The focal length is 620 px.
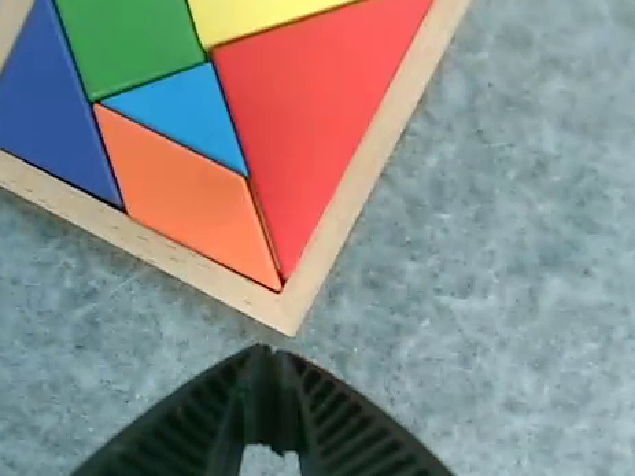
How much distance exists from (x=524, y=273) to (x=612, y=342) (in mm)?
33

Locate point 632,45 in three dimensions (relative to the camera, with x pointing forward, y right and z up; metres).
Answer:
(0.185, 0.093, 0.057)

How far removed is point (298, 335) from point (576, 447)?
0.294 feet

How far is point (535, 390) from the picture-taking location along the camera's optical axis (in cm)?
18.5

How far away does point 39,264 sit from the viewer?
18.7 cm

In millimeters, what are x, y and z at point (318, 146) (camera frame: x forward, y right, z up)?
(177, 0, 26)

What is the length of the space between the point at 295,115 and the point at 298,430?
0.096 m

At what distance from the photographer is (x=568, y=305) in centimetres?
18.5

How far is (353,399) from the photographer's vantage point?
0.355ft

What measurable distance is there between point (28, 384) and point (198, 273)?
6.4 cm

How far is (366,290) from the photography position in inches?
7.31

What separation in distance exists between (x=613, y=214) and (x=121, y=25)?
153 mm

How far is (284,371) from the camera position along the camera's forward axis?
0.118 m

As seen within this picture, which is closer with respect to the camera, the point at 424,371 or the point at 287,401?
the point at 287,401

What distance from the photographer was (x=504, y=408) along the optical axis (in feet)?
0.607

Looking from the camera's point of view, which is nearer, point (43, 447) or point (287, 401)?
point (287, 401)

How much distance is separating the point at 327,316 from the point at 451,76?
3.19 inches

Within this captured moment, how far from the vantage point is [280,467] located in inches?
7.34

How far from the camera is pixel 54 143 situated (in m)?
0.178

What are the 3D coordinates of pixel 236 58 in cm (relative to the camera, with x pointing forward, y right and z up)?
(17.6, -2.3, 5.1)
